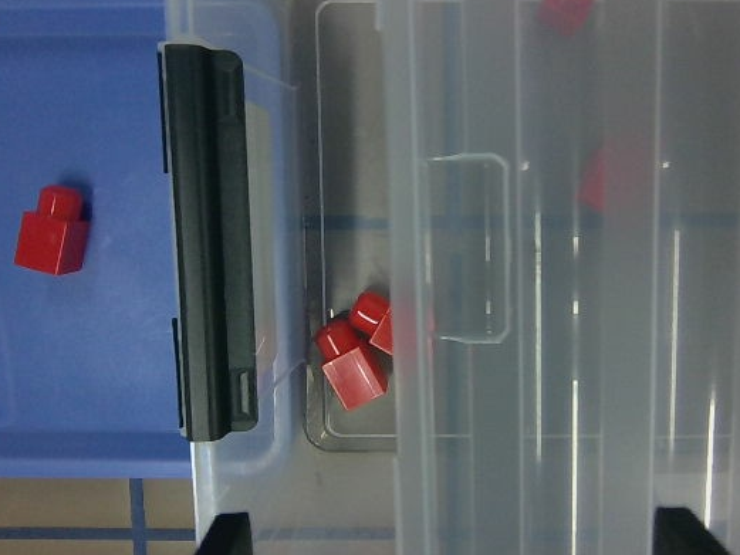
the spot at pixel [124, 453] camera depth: 479 millimeters
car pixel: Not found
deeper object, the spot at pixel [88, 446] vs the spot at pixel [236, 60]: The spot at pixel [88, 446]
